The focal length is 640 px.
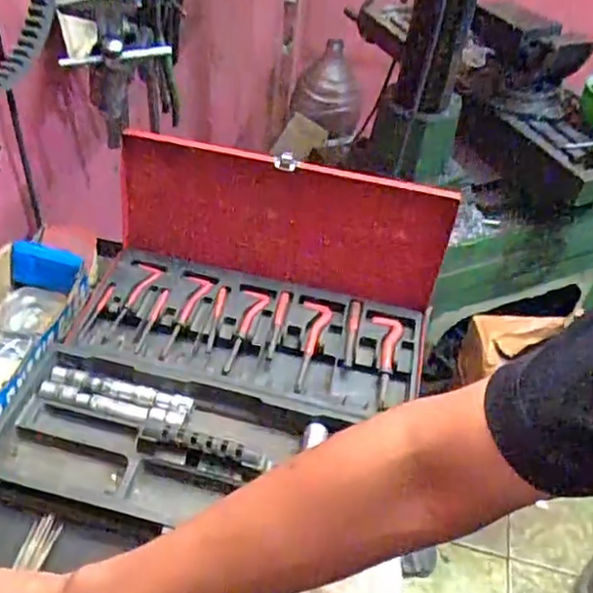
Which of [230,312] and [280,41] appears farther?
[280,41]

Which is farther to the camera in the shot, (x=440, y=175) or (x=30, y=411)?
(x=440, y=175)

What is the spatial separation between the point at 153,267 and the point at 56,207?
21.2cm

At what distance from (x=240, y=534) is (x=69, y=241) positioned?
511 millimetres

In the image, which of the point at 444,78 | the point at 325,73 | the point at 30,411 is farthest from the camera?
the point at 325,73

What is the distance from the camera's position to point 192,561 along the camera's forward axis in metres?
0.38

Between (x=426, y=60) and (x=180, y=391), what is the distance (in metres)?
0.89

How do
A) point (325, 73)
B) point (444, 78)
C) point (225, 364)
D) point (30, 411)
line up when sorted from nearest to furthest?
point (30, 411) → point (225, 364) → point (444, 78) → point (325, 73)

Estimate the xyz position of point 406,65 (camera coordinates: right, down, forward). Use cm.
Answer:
(20.7, -43.6, 122.3)

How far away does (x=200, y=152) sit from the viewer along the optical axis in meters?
0.70

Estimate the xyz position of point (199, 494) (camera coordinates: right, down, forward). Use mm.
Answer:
(-90, 185, 586)

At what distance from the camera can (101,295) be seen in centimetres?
70.9

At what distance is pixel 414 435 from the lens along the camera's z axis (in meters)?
0.34

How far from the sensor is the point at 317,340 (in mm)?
708

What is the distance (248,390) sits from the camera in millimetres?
650

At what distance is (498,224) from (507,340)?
221 millimetres

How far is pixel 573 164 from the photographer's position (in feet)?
3.72

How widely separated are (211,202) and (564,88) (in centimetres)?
84.5

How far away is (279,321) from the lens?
718mm

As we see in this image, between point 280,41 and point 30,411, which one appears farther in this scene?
point 280,41

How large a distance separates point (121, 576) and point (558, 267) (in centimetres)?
116.7

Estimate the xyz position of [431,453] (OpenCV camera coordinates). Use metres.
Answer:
(0.071, 0.082, 0.335)

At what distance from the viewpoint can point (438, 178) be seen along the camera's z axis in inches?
48.06
